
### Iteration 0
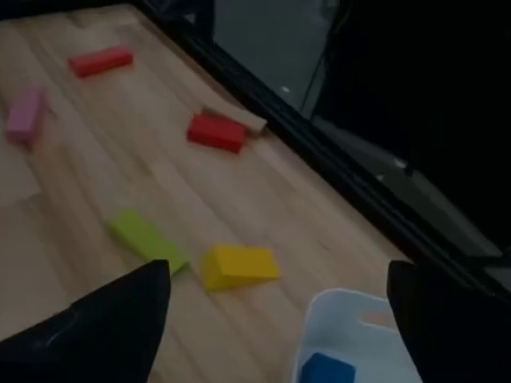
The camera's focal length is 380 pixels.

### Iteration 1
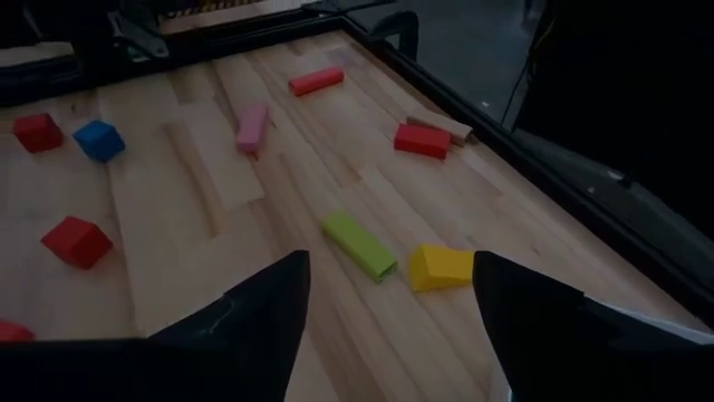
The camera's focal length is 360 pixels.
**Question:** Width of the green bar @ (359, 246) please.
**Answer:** I'd estimate 27 mm.

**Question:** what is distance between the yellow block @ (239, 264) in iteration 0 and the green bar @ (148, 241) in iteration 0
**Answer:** I get 78 mm.

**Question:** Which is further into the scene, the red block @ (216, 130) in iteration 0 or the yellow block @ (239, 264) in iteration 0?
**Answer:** My answer is the red block.

